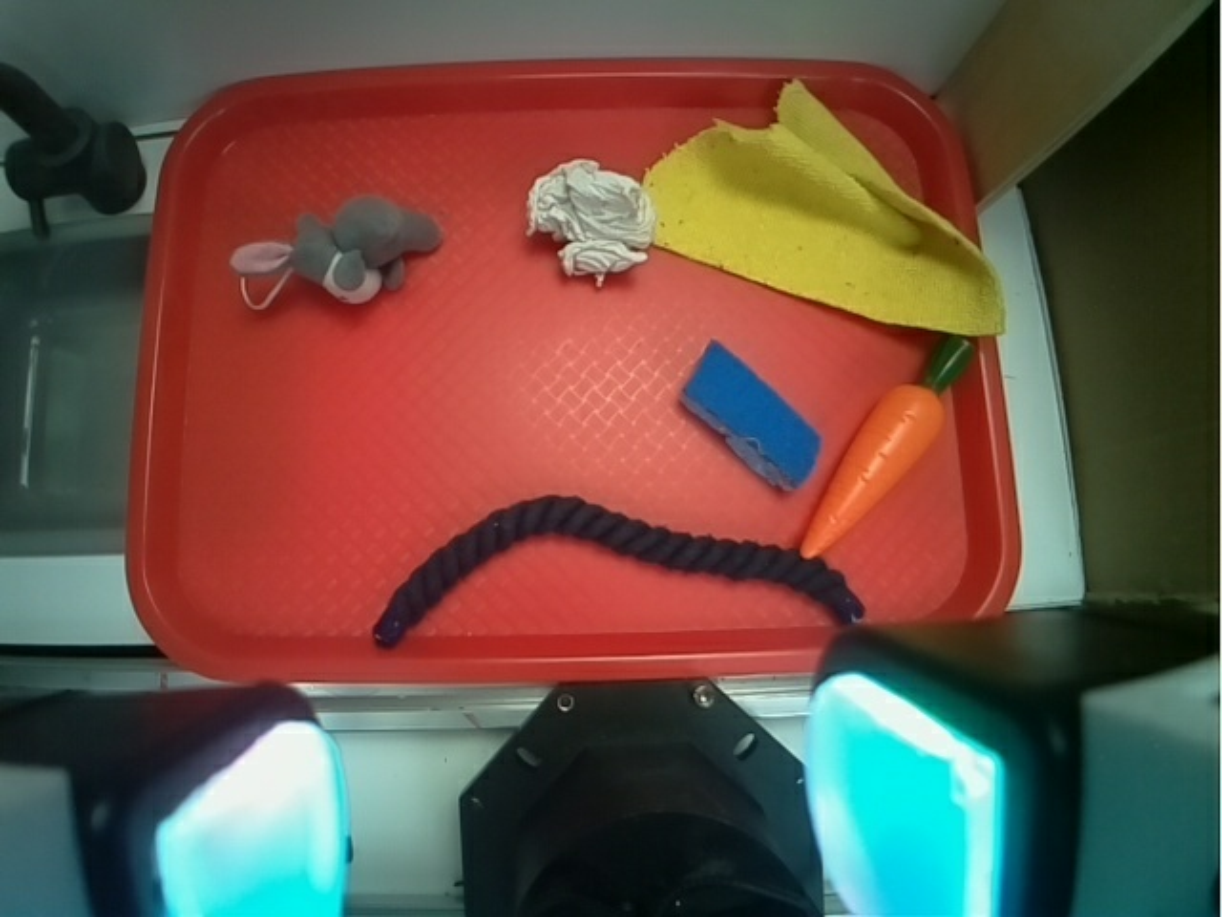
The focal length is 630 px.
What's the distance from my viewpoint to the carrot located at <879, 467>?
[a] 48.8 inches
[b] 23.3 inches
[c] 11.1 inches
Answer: [c] 11.1 inches
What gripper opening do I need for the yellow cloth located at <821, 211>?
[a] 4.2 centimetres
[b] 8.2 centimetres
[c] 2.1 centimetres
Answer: [b] 8.2 centimetres
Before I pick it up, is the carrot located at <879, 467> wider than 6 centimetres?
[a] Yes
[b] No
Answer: [b] No
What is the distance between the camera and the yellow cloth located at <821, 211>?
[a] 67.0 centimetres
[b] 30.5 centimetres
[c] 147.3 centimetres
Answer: [b] 30.5 centimetres
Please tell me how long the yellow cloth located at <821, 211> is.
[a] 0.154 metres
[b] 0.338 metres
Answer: [a] 0.154 metres
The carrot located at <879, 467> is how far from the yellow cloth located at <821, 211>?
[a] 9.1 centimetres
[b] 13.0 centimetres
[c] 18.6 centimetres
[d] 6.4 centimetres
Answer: [b] 13.0 centimetres
